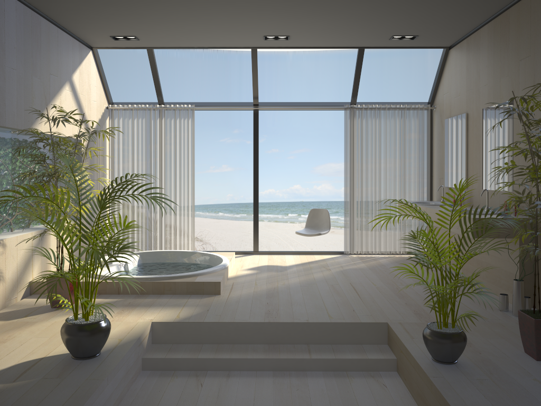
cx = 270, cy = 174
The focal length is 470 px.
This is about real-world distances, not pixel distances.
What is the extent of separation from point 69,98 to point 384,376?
4.34m

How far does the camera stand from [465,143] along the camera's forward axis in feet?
17.7

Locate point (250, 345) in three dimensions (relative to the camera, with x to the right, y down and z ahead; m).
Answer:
(-0.15, 1.32, 3.61)

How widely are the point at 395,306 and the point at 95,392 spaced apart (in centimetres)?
254

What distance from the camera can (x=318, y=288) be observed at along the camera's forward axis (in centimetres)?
468

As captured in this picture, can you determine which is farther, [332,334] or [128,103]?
[128,103]

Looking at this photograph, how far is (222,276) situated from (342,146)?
1256 cm

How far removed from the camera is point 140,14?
185 inches

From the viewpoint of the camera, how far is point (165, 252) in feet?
19.6

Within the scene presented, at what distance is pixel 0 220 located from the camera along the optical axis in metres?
4.05

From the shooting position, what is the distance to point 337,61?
54.8 ft

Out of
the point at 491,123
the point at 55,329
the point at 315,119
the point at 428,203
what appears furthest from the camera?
the point at 315,119

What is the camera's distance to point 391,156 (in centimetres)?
649

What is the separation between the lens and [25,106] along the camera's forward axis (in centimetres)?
438

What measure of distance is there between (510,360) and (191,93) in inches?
582

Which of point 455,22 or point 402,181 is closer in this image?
point 455,22

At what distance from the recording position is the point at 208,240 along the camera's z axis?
655 inches

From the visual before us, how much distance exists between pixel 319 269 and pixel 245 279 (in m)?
1.00

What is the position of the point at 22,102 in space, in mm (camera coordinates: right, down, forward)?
(-2293, -666, 4323)

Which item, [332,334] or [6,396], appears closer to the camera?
[6,396]

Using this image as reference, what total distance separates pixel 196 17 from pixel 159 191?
267cm

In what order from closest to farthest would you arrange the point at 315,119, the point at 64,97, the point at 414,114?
the point at 64,97
the point at 414,114
the point at 315,119

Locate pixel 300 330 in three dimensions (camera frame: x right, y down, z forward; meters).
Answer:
(0.24, 1.21, 3.63)
